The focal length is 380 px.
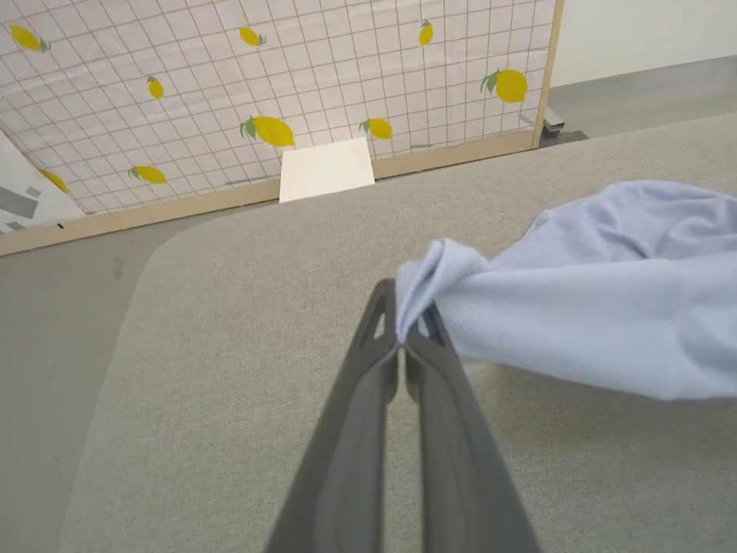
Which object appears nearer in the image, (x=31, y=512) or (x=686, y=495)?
(x=686, y=495)

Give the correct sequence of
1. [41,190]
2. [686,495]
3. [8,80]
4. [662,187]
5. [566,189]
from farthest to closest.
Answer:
[41,190], [8,80], [566,189], [662,187], [686,495]

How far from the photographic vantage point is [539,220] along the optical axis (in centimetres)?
38.2

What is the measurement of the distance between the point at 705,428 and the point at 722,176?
1.002ft

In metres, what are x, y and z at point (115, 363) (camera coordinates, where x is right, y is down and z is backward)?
(-0.267, 0.092, -0.405)

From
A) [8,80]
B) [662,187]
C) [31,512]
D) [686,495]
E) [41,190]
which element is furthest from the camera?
[41,190]

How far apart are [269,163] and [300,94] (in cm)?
20.4

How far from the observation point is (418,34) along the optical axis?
30.28 inches

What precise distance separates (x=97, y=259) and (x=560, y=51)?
1405 millimetres

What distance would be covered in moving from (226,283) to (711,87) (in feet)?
4.965

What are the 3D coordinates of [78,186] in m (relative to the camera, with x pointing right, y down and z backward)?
(-0.728, -0.228, -0.947)

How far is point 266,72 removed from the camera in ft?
2.605

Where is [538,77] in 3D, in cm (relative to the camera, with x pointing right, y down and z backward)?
(41.4, -48.7, -87.1)

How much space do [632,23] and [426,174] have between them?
994 millimetres

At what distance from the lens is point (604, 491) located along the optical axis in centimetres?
24.9

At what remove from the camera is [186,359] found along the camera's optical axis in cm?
37.4

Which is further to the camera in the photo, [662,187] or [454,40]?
[454,40]

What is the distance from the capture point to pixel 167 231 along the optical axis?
104.9cm

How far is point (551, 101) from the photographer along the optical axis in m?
1.125

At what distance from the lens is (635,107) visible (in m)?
1.072

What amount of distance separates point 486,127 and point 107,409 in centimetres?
97.1

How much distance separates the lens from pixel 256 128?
2.927 ft
